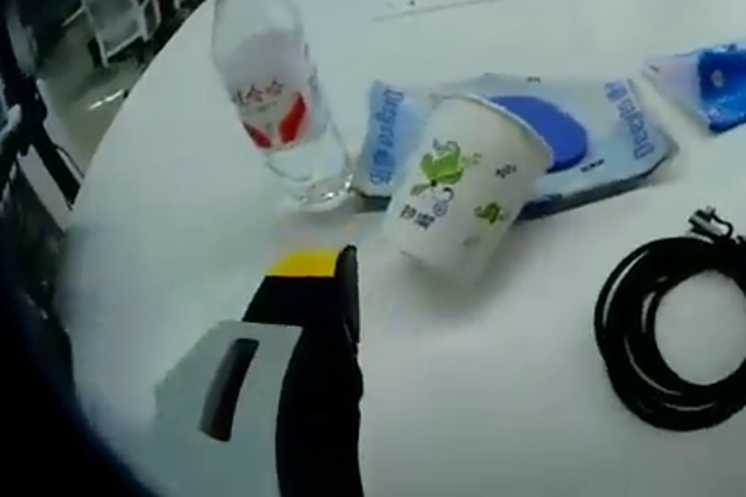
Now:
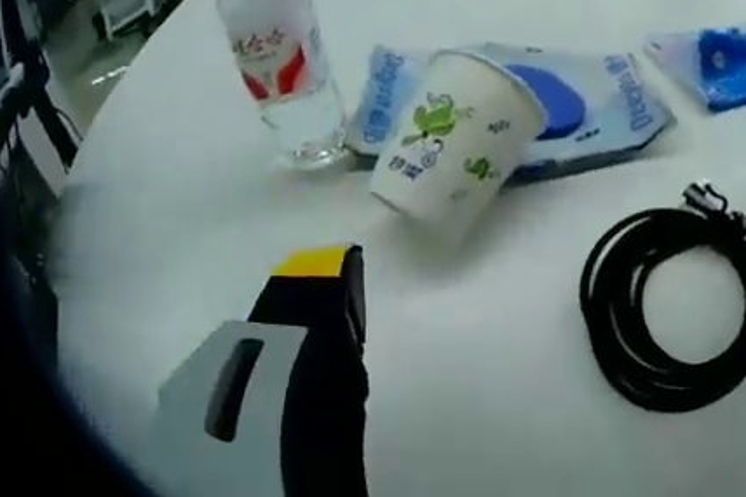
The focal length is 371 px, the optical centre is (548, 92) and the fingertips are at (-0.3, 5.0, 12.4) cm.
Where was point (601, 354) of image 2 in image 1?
[617, 382]
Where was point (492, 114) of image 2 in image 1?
[498, 159]
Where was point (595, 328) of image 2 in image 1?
[610, 357]
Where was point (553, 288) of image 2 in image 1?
[566, 320]
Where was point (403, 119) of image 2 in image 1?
[410, 166]
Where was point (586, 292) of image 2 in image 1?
[600, 322]
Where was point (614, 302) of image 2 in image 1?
[628, 332]
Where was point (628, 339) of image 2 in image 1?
[642, 364]
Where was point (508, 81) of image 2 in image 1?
[512, 124]
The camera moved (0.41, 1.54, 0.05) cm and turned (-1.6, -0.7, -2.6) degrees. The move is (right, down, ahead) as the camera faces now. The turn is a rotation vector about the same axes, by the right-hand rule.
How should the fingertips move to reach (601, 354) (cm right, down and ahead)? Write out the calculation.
In image 1: (617, 382)
Lens distortion: too large to triangulate
Depth by eye ≈ 13.5 cm
Right of the camera ≈ 2.4 cm
Down from the camera ≈ 11.8 cm
From the fingertips = (right, down, depth) − fingertips = (2.4, 11.8, 13.5) − (-0.3, 5.0, 12.4) = (2.7, 6.8, 1.1) cm
Would the fingertips close on that exact spot? no
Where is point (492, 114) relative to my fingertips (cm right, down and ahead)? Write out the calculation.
In image 1: (498, 159)
Lens distortion: small
Without the rotation = (498, 159) rotated by (1.6, 0.7, 2.6) degrees = (500, 146)
Shift in y = 146 − 114 = 32 px
Pixels from centre = 146 − 92 = 54 px
Depth = (focal length × move down − pixels from centre × move ahead) / shift = (371 × 1.54 − 54 × 0.05) / 32 = (571.34 − 2.7) / 32 = 568.64 / 32 = 17.8 cm
Right of the camera = (x − centre x) × depth / focal length = (492 − 548) × 17.8 / 371 = -2.7 cm
Down from the camera = (y − centre y) × depth / focal length = (114 − 92) × 17.8 / 371 = 1.1 cm
From the fingertips = (right, down, depth) − fingertips = (-2.7, 1.1, 17.8) − (-0.3, 5.0, 12.4) = (-2.4, -3.9, 5.4) cm
Would the fingertips close on that exact spot? no
